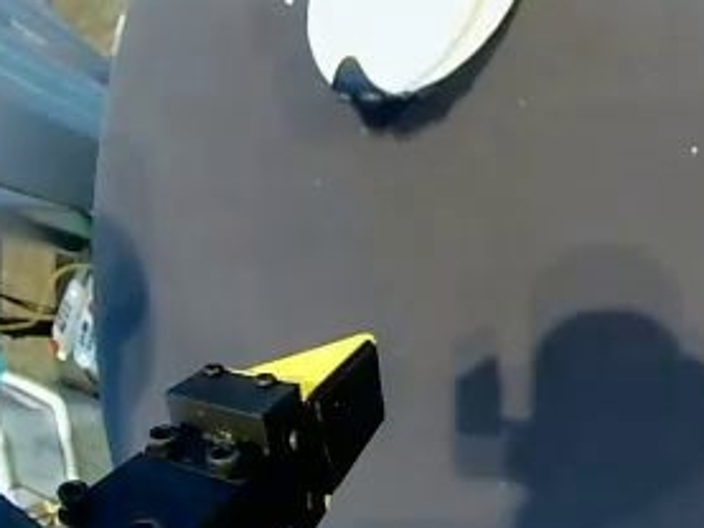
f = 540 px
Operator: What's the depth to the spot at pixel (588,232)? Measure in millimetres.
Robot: approximately 223 mm
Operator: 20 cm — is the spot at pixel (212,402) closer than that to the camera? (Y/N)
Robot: Y
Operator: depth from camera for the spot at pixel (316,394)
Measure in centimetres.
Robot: approximately 10.0 cm
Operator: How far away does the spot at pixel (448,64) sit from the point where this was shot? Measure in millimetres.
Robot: approximately 231 mm
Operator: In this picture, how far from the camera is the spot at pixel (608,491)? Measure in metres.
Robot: approximately 0.214 m
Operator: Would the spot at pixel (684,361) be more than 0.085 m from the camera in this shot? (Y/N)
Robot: Y
